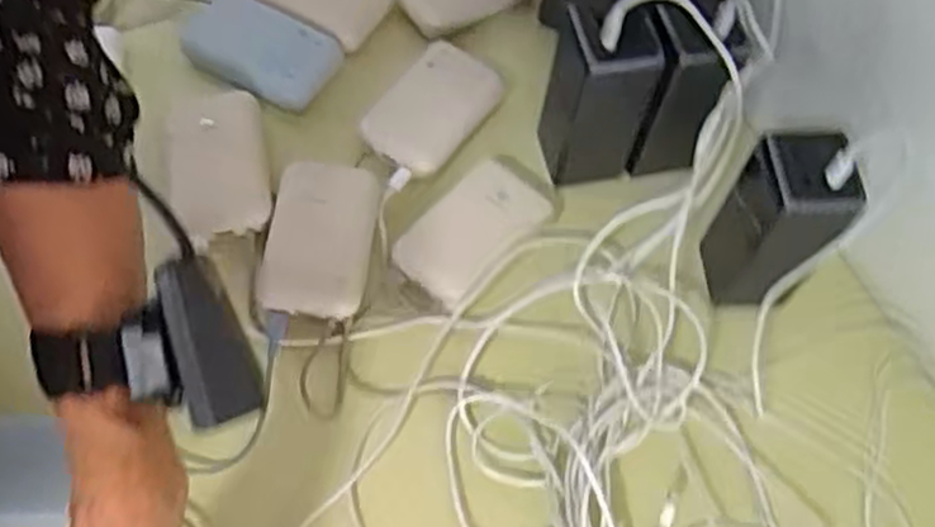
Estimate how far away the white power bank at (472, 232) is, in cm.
60.6
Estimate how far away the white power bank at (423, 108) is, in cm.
65.0
